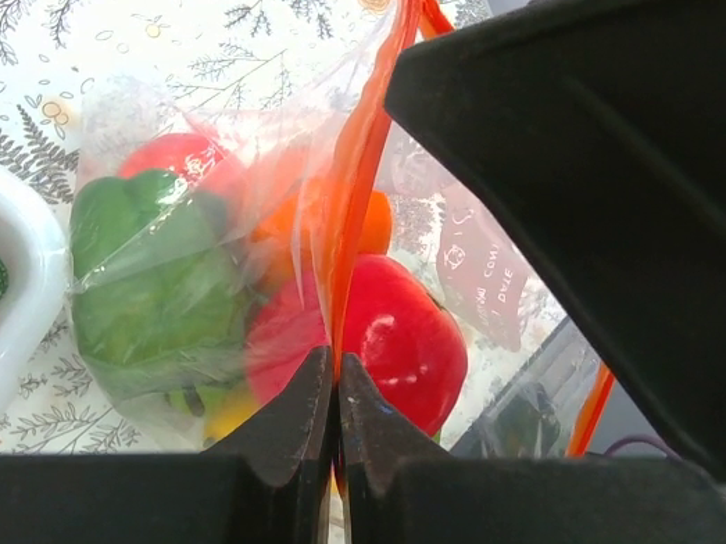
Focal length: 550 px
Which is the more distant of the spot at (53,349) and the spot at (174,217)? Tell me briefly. The spot at (53,349), by depth.
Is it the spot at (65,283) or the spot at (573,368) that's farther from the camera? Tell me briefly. That would be the spot at (573,368).
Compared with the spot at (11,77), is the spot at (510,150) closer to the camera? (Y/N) Y
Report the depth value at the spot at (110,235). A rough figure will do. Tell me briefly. The depth is 20 cm.
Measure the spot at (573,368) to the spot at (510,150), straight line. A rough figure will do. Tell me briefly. Just about 52 cm.
